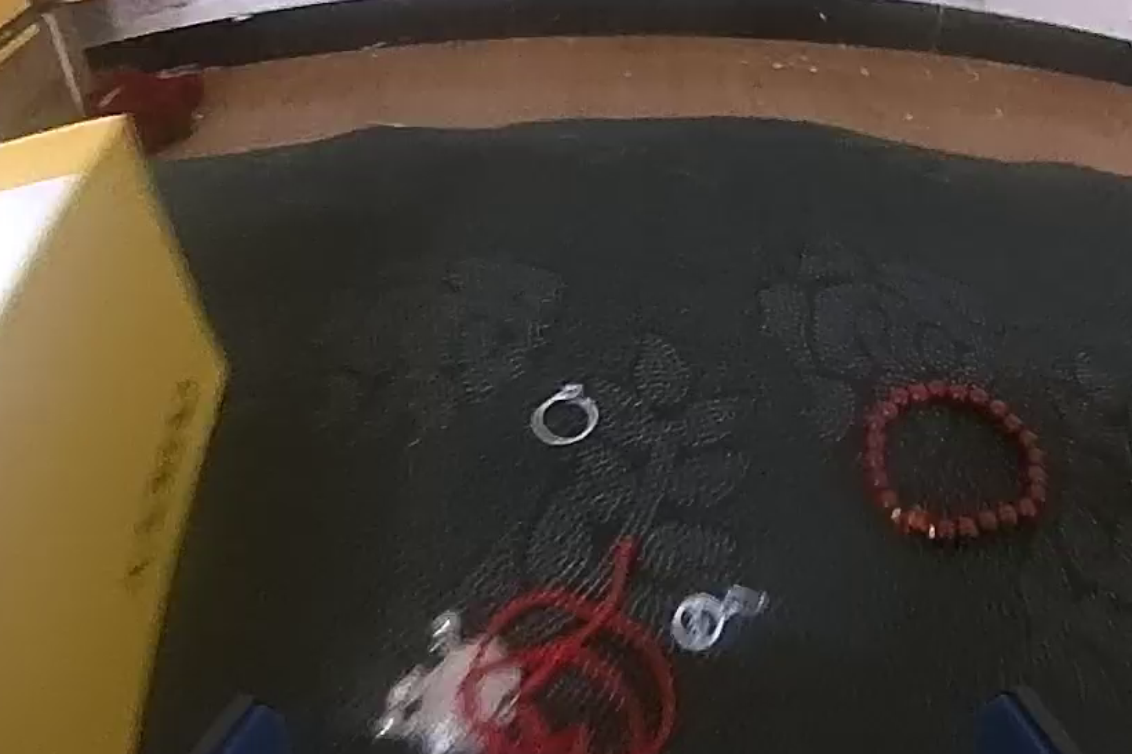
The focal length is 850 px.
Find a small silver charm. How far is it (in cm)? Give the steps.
Position in the image: (701, 619)
Endpoints: (674, 640), (746, 587)
Size in pixels = √((746 − 674)² + (640 − 587)²) = 89 px
Actual size ≈ 2.4 cm
Distance = focal length × actual size ÷ size in pixels = 850 × 2.4 ÷ 89 = 22.9 cm
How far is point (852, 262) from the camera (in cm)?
31.0
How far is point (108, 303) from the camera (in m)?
0.20
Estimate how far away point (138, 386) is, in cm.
21.2
